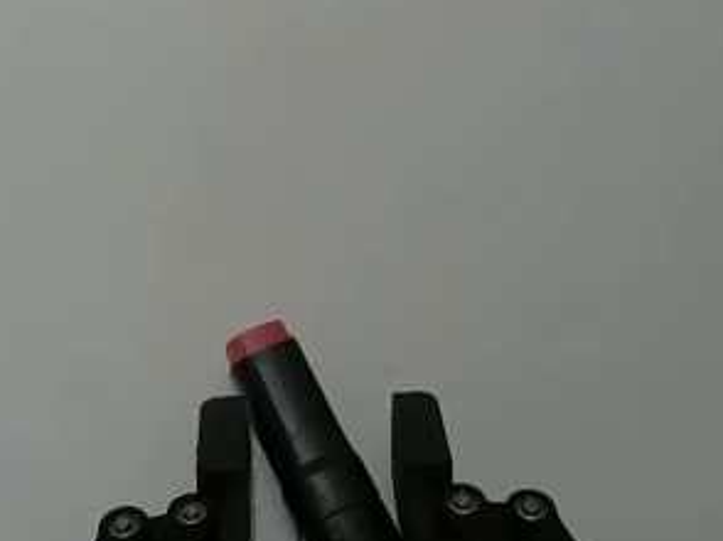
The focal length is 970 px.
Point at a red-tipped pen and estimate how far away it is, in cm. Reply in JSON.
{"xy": [281, 394], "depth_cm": 16.7}
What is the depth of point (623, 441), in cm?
19.9
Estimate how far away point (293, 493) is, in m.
0.163
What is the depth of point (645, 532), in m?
0.190
